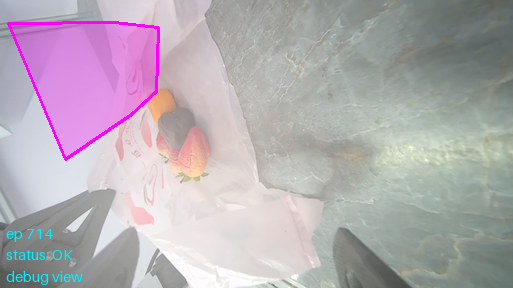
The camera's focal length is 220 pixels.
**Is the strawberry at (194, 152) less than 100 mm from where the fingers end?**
No

